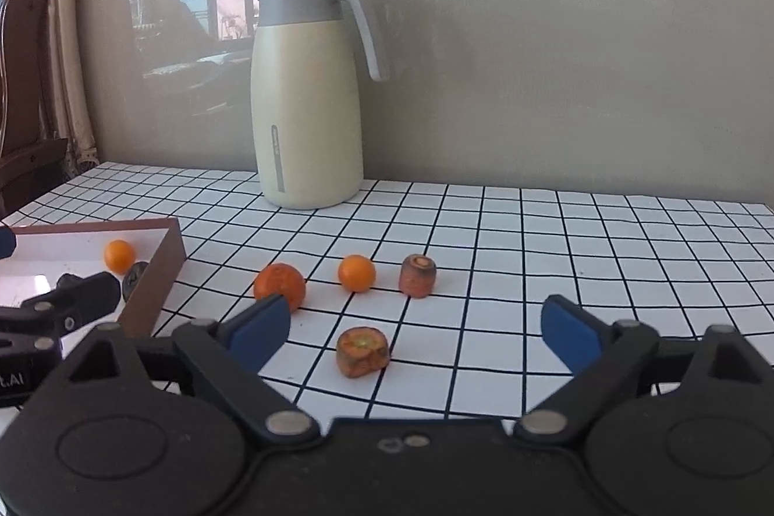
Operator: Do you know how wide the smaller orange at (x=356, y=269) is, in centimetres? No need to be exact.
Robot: In reality, the smaller orange at (x=356, y=269) is 3 centimetres wide.
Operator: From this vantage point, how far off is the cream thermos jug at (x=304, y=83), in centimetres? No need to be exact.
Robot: The cream thermos jug at (x=304, y=83) is at a depth of 45 centimetres.
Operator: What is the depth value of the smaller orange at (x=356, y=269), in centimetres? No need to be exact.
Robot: The z-distance from the camera to the smaller orange at (x=356, y=269) is 35 centimetres.
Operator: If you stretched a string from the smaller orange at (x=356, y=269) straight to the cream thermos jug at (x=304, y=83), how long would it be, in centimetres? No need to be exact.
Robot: A straight line from the smaller orange at (x=356, y=269) to the cream thermos jug at (x=304, y=83) would be 22 centimetres long.
